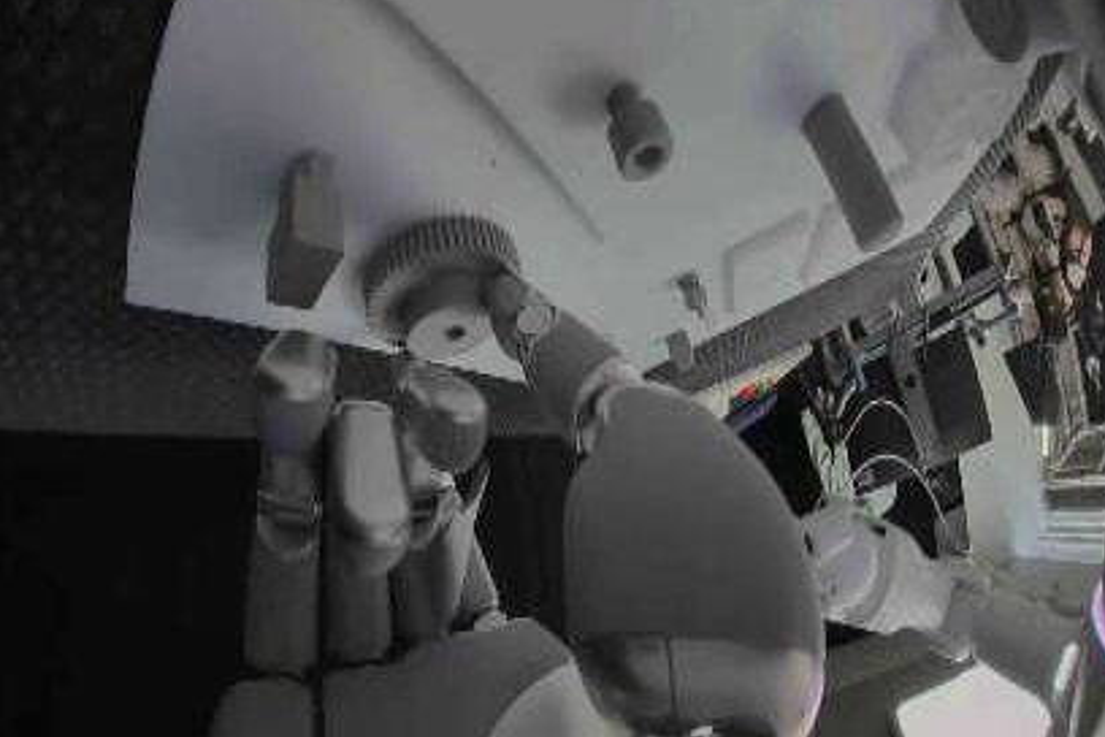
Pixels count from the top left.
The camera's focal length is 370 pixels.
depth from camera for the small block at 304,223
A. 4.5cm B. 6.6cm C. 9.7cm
B.

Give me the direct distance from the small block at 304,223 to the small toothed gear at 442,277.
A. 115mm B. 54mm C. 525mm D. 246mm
B.

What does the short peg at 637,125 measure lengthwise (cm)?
1.8cm

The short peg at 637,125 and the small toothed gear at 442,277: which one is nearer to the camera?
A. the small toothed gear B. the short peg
B.

